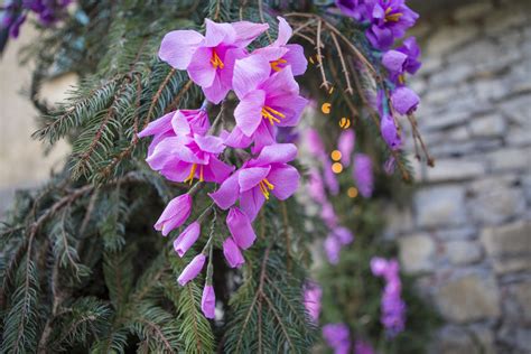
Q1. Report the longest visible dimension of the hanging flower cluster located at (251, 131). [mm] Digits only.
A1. 309

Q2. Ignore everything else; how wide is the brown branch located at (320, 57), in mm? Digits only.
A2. 5

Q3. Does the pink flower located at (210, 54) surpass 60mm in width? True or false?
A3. True

